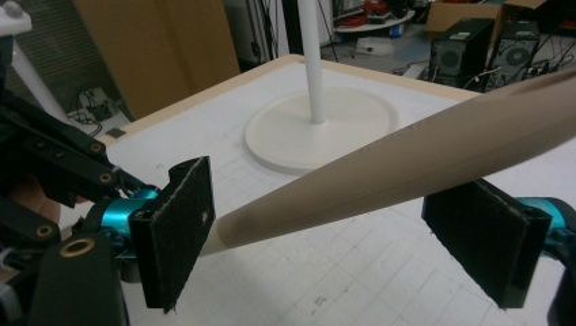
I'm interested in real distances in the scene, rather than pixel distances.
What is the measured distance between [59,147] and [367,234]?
0.229m

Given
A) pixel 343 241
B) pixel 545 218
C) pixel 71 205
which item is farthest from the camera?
pixel 343 241

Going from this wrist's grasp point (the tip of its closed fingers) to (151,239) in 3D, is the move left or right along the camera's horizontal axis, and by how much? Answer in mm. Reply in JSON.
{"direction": "left", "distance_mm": 39}

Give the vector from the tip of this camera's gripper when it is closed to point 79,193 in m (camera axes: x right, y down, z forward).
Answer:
(-0.123, 0.010, 0.048)

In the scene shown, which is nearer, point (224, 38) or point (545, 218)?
point (545, 218)

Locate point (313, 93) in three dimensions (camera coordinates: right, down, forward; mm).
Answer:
(32, -88, 372)

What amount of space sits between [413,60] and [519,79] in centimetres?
87.9

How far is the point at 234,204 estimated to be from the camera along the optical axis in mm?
317

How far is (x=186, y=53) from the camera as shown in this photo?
1717 millimetres

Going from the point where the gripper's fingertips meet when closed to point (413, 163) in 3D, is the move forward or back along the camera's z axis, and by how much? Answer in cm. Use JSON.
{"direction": "back", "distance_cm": 3.1}

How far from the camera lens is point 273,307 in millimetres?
222

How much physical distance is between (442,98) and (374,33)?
102.82 inches

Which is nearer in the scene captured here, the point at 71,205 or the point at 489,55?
the point at 71,205

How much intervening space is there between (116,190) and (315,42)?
264mm

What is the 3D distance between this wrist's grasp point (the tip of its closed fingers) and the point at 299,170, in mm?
221

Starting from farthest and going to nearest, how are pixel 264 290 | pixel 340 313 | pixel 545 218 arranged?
pixel 264 290 → pixel 340 313 → pixel 545 218

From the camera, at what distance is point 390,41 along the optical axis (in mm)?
2533

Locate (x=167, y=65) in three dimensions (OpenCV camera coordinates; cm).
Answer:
(-68.5, -55.3, 168.0)

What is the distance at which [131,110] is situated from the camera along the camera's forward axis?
5.538ft

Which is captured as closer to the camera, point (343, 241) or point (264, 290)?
point (264, 290)

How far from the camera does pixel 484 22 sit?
152.0 cm

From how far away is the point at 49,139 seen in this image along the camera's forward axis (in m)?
0.151

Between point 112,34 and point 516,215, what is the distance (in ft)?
5.992

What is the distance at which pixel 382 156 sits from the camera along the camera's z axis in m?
0.087

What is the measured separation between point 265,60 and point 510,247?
2.191m

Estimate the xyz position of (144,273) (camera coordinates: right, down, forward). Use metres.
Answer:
(-0.032, 0.025, 0.067)

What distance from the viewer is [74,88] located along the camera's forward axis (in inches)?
83.14
